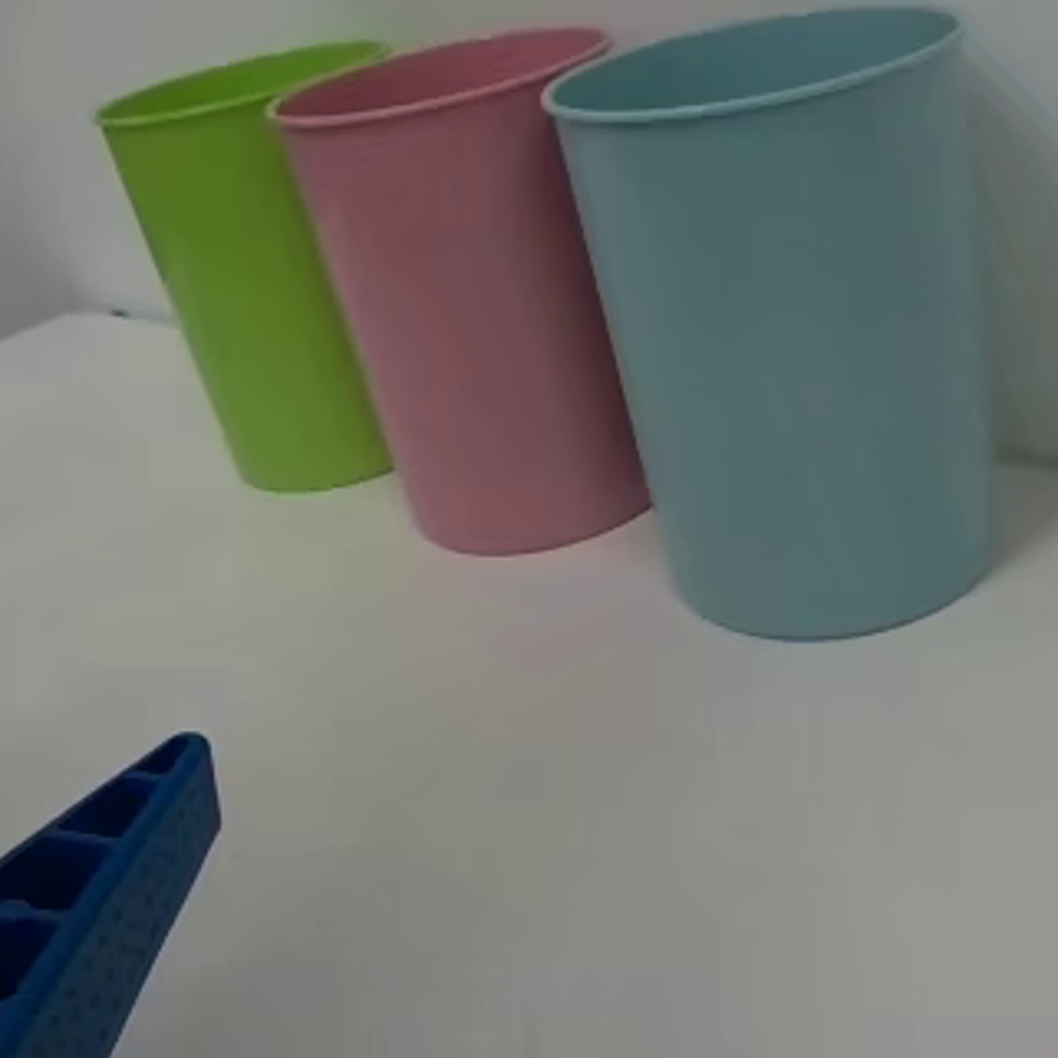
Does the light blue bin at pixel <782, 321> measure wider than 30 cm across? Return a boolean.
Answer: false
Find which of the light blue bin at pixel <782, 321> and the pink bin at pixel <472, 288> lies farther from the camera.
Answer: Looks like the pink bin.
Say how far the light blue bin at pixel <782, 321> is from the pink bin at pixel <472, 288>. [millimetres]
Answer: I'd say 167 mm.
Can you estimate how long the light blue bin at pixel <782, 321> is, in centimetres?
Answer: close to 26.7 cm
